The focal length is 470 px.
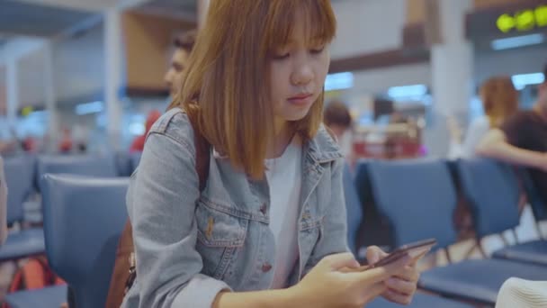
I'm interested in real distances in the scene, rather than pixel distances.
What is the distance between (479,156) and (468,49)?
4459mm

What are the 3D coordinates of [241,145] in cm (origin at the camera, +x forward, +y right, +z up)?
(89, -6, 2)

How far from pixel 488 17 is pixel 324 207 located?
5.87 meters

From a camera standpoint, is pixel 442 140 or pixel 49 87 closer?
pixel 442 140

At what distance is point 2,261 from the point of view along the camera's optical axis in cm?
222

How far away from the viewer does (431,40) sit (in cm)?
468

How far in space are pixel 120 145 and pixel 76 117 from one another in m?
5.06

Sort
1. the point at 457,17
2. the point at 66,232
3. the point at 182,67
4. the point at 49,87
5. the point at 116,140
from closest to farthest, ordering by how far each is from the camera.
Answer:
the point at 66,232 < the point at 182,67 < the point at 457,17 < the point at 116,140 < the point at 49,87

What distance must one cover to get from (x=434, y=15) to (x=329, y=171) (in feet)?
13.3

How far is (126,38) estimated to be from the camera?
32.2ft

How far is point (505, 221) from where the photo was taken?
7.98 feet

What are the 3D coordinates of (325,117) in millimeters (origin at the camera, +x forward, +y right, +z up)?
(3648, 399, 281)

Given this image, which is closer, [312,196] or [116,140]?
[312,196]

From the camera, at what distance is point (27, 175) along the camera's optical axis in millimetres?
2625

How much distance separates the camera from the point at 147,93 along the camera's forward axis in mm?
10031

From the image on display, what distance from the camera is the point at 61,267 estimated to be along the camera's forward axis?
124 cm

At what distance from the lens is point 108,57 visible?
994 centimetres

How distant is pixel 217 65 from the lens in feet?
2.91

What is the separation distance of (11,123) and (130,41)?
9.67 meters

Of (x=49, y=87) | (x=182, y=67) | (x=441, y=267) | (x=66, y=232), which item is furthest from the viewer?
(x=49, y=87)

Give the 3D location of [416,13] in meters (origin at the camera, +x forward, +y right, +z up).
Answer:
(7.46, 2.27, 2.21)

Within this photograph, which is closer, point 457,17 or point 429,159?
point 429,159

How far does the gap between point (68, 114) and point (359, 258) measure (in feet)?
44.1
